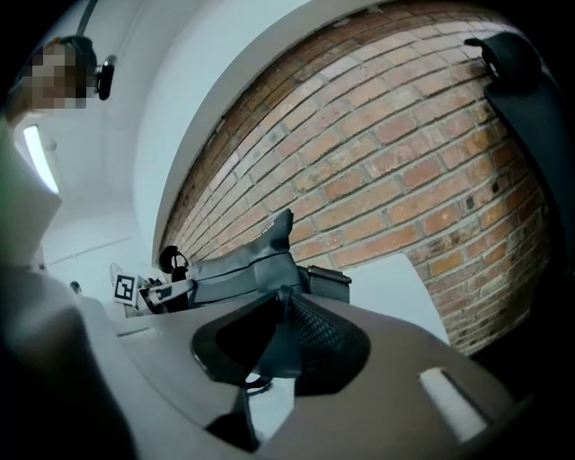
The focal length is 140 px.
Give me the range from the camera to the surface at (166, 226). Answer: 40.7 inches
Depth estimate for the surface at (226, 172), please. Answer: 19.4 inches
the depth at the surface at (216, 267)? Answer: 9.0 inches
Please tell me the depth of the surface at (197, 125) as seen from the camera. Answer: 14.6 inches
